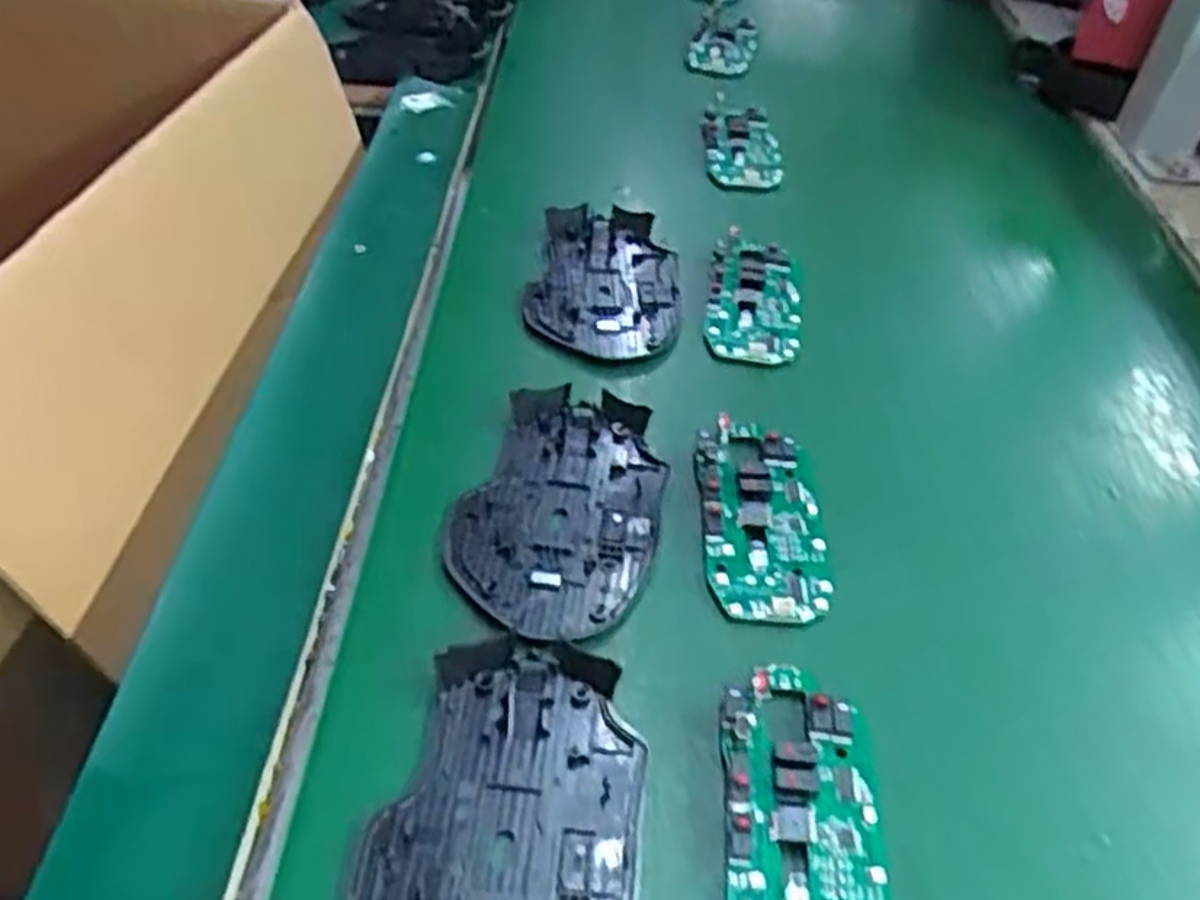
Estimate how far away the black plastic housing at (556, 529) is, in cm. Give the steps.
Endpoints: (558, 386), (558, 643)
True span ≈ 9.7 cm
Span in pixels = 643 - 386 = 257 px
Focal length ≈ 950 px
Depth = focal length * true span / span in pixels = 950 * 9.7 / 257 = 35.9 cm
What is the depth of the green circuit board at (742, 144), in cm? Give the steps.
Endpoints: (748, 108), (748, 191)
True span ≈ 5.1 cm
Span in pixels = 191 - 108 = 83 px
Depth = focal length * true span / span in pixels = 950 * 5.1 / 83 = 58.4 cm
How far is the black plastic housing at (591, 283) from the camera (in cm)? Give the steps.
Endpoints: (521, 296), (681, 296)
True span ≈ 8.0 cm
Span in pixels = 681 - 521 = 160 px
Depth = focal length * true span / span in pixels = 950 * 8.0 / 160 = 47.5 cm
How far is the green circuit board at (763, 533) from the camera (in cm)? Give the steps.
Endpoints: (750, 424), (770, 625)
True span ≈ 7.7 cm
Span in pixels = sqrt((770 - 750)^2 + (625 - 424)^2) = 202 px
Depth = focal length * true span / span in pixels = 950 * 7.7 / 202 = 36.2 cm
